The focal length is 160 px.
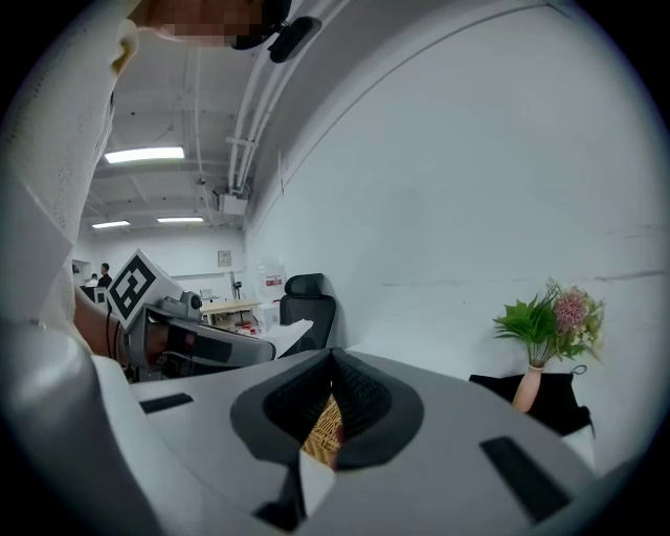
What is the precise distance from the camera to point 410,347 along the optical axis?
0.56 m

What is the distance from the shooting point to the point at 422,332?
523 millimetres

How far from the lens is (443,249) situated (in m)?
0.46

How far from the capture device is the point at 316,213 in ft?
3.45

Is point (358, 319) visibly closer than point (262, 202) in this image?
Yes

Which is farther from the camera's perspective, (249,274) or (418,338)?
(249,274)

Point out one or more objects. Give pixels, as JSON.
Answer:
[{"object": "wicker box", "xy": [327, 425]}]

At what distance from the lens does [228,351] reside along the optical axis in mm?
116

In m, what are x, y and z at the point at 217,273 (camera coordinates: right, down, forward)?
(-3.451, 0.094, 4.026)

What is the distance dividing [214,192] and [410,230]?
335.1 centimetres

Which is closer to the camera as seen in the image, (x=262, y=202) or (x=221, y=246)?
(x=262, y=202)

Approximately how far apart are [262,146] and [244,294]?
3327 mm

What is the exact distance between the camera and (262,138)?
1928mm

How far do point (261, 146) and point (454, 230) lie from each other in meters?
2.96

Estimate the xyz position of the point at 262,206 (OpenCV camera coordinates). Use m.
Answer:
(-1.189, -1.049, 2.361)

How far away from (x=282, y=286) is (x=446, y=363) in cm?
148.1

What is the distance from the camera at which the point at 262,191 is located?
237.9cm

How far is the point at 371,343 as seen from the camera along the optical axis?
0.73 meters
